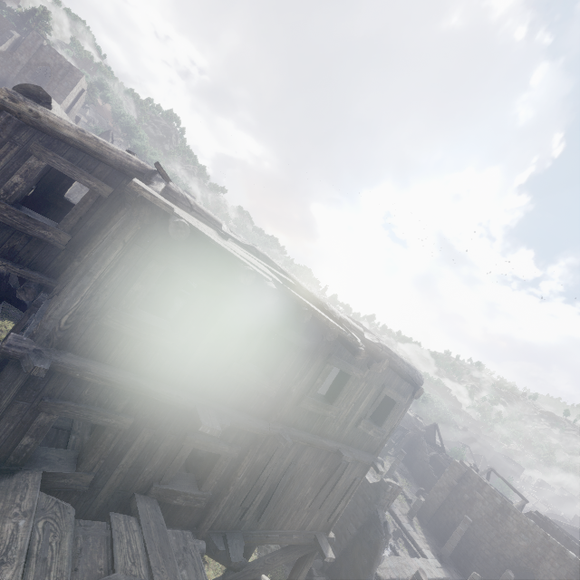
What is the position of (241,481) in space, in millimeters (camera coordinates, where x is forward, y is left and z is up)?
(6582, 1100, -4350)

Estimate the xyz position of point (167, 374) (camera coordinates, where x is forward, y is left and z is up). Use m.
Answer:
(5.10, 2.16, -1.49)

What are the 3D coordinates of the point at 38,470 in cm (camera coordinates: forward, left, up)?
(441, 382, -275)

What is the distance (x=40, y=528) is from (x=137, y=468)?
1.74 meters

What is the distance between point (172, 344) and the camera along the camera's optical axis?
16.2 feet

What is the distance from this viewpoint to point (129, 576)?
144 inches

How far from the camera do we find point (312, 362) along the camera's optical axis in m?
6.64

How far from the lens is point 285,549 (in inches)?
332

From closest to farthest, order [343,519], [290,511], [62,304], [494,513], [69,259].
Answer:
1. [62,304]
2. [69,259]
3. [290,511]
4. [343,519]
5. [494,513]

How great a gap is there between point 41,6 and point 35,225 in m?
106

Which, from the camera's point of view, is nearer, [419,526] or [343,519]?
[343,519]

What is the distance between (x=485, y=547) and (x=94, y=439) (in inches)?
1310

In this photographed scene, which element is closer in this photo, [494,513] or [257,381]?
[257,381]

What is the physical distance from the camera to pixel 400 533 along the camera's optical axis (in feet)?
76.9

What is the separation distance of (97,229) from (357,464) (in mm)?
9173

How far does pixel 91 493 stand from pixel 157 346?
2.82m

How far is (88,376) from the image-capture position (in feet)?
14.3

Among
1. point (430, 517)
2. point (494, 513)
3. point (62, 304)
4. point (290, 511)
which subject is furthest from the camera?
point (430, 517)

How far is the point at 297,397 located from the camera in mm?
6777

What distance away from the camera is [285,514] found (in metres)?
7.71

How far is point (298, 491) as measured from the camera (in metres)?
7.68

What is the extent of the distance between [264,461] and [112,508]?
3.01 m
